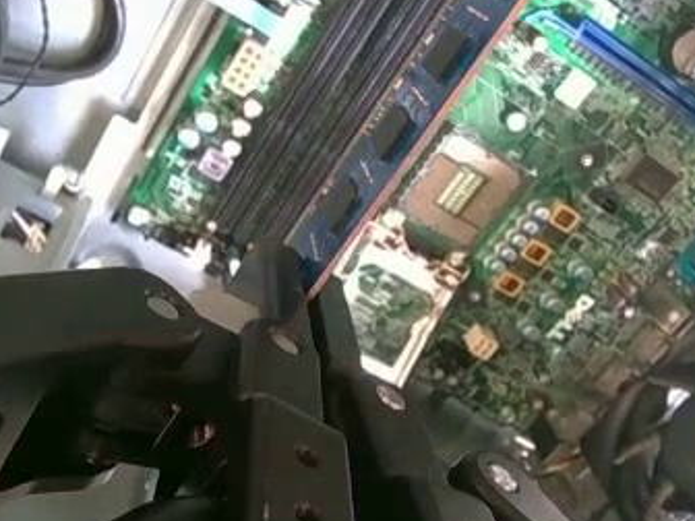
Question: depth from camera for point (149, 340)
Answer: 10.1 centimetres

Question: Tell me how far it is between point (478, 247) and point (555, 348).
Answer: 6.9 centimetres

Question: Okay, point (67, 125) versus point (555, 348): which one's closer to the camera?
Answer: point (67, 125)

